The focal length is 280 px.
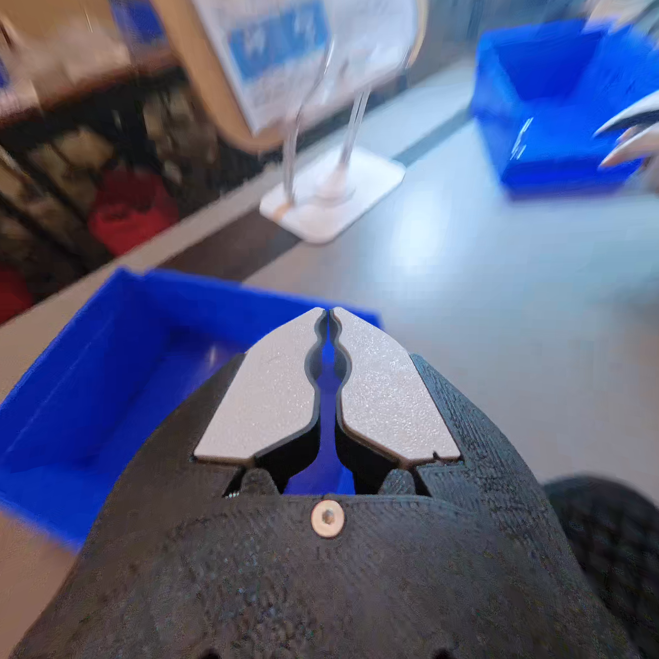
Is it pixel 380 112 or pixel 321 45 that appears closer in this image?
pixel 321 45

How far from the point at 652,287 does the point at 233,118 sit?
0.506 metres

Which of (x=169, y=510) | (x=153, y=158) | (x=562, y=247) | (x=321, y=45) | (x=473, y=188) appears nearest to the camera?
(x=169, y=510)

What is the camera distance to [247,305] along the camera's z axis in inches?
11.04

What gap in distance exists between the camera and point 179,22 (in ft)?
0.734

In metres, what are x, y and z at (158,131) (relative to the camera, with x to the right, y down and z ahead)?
(-1.339, -1.555, 2.169)

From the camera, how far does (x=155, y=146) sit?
5.560 ft

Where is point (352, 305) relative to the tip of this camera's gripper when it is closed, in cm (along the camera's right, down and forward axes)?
(3.1, -2.3, 22.0)

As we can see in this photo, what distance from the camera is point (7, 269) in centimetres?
150.8

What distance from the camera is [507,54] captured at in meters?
0.508

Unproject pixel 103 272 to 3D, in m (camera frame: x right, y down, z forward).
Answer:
(-0.365, -0.093, 0.447)

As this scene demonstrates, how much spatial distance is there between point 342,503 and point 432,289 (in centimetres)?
34.6

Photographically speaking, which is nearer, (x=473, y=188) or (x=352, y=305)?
(x=352, y=305)

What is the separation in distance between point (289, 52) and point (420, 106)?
17.77 inches

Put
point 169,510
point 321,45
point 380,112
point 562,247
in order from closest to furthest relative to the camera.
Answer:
point 169,510 < point 321,45 < point 562,247 < point 380,112

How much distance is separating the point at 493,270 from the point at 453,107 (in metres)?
0.452

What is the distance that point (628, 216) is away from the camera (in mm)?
385

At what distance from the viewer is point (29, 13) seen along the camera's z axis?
94.2 centimetres

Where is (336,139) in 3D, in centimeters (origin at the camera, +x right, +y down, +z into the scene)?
(1.5, -39.3, 57.3)

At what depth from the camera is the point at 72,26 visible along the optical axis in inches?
40.21

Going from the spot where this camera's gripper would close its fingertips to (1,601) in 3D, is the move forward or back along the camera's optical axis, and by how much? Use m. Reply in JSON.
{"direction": "forward", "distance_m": 0.103}

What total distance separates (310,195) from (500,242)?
0.306 m

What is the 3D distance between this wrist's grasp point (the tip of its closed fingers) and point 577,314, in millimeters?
338

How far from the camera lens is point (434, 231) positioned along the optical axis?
41.2 cm

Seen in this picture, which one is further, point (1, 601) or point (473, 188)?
point (473, 188)

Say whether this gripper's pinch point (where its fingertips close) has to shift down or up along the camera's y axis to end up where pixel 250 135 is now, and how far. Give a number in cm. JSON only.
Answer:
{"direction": "up", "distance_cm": 19.4}

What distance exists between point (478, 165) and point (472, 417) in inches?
21.84
